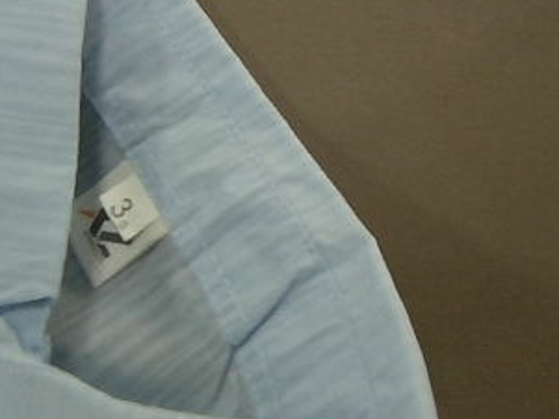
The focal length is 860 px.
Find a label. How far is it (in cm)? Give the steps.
Pixel: (117, 225)
Edges: (75, 250), (149, 197)
Size in the image = √((149 - 75)² + (250 - 197)²) = 91 px
True size ≈ 2.4 cm
Distance = focal length · true size / size in the image = 860 · 2.4 / 91 = 22.7 cm
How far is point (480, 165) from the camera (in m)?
0.224
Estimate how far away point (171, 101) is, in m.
0.223
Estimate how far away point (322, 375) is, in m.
0.191
